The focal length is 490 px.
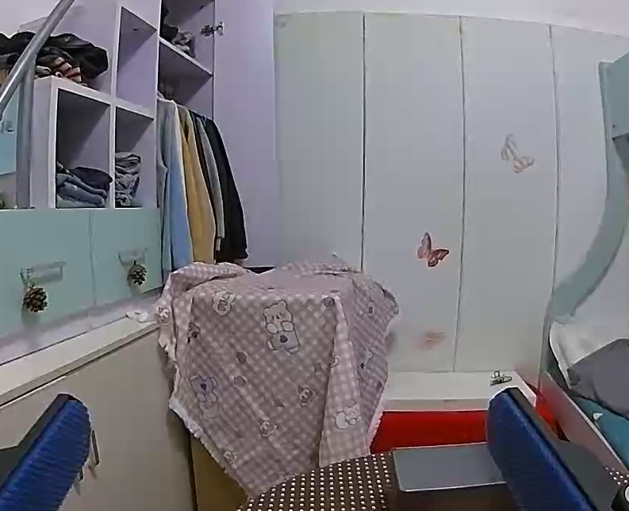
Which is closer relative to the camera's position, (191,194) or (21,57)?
(21,57)

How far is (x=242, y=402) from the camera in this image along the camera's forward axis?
123.1 cm

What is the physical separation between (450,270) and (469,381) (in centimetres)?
43.4

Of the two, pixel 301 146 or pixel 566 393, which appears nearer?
pixel 566 393

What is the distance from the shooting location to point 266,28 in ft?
5.894

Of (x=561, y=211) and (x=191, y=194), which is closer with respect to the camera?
(x=191, y=194)

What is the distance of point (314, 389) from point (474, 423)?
0.684m

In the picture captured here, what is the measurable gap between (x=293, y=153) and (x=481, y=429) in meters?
1.238

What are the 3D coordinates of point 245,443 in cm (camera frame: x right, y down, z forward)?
(-17.9, 50.0, 122.7)

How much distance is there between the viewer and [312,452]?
1183mm

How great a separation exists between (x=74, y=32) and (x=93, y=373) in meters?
0.905

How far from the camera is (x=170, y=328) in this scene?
120.5cm

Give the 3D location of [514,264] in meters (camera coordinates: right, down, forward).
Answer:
(0.783, 0.034, 1.811)

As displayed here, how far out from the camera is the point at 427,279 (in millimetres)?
1867

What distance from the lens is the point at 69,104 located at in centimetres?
105.2

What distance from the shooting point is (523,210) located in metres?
1.789

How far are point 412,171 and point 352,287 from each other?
25.29 inches

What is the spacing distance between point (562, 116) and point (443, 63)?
525 mm

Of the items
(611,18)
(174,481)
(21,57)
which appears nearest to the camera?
(21,57)

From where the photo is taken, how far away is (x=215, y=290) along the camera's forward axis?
4.131 feet

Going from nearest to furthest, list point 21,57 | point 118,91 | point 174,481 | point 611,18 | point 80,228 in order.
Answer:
point 21,57, point 80,228, point 174,481, point 118,91, point 611,18

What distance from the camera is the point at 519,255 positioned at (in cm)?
180.5

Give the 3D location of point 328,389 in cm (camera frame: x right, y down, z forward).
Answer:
(3.7, 32.7, 116.8)
